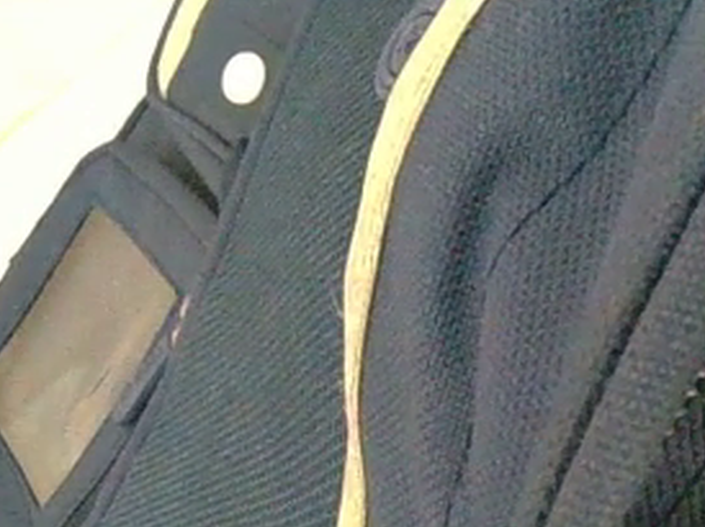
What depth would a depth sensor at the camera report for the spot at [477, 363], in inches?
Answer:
4 inches.
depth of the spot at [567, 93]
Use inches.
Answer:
4 inches.
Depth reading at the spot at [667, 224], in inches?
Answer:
3 inches.
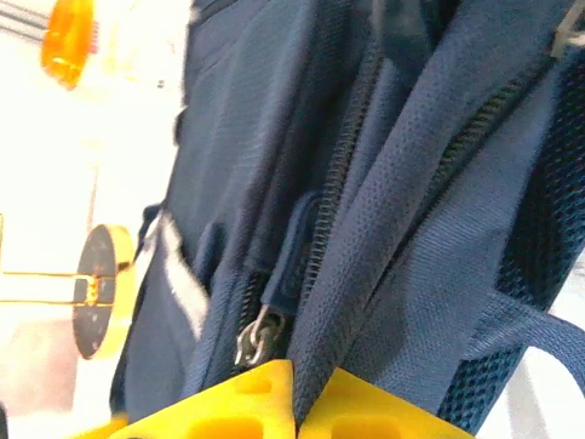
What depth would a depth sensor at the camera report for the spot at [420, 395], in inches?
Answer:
4 inches.
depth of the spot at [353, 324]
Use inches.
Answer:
3 inches.
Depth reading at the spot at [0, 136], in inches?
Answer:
26 inches.
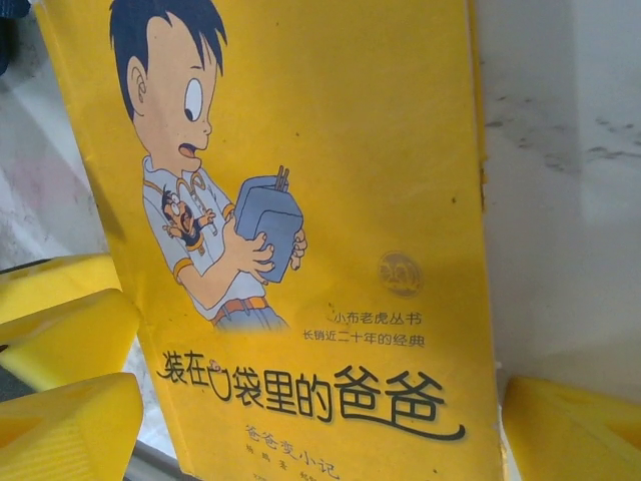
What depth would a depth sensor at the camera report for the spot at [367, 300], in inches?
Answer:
4 inches.
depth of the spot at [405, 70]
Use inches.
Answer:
3 inches.
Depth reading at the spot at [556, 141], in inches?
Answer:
3 inches.
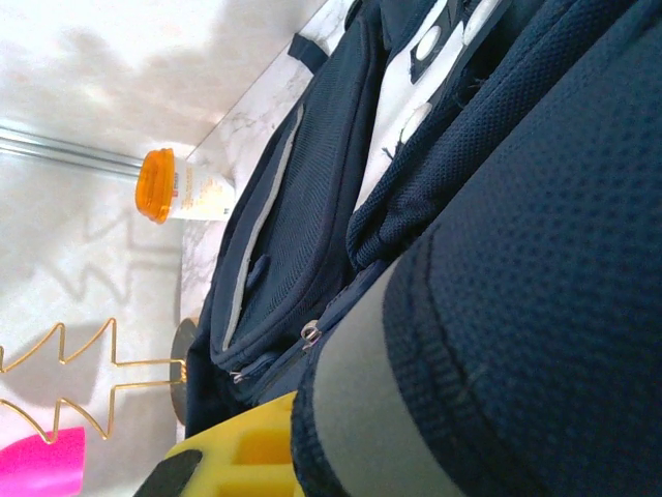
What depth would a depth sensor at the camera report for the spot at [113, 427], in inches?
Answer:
26 inches.
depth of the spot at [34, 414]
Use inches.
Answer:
24 inches.
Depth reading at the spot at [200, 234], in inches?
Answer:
26 inches.
